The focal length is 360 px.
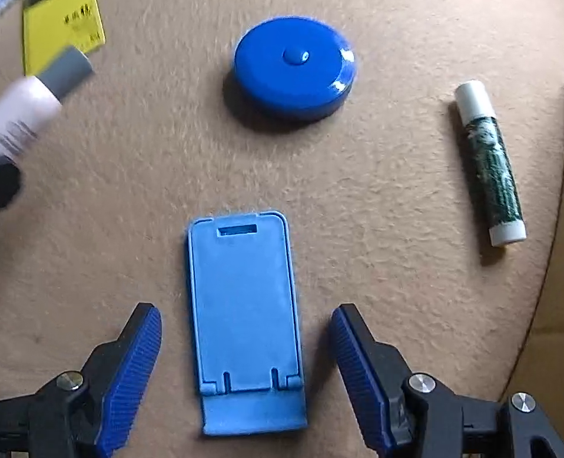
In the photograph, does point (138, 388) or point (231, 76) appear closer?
point (138, 388)

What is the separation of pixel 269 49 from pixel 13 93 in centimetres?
9.9

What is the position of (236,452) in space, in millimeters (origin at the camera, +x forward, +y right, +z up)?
(116, -15, -83)

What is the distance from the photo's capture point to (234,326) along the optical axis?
121 millimetres

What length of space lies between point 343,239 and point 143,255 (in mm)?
75

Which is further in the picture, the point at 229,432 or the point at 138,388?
the point at 229,432

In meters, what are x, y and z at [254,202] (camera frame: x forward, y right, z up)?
(0.136, -0.010, 0.010)

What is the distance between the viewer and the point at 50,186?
0.444ft

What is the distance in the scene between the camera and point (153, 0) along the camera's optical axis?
158 mm

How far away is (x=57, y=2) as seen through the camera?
0.519 feet

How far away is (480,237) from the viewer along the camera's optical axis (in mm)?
135

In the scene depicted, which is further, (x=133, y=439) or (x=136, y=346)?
(x=133, y=439)

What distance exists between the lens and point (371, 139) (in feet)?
0.47

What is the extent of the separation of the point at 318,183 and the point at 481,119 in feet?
0.25

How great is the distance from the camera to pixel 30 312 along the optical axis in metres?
0.12

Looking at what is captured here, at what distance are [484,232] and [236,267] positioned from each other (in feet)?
0.33

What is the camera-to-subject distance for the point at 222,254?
0.13 metres

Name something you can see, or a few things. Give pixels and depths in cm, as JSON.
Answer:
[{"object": "blue phone stand", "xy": [246, 327], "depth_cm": 12.1}]
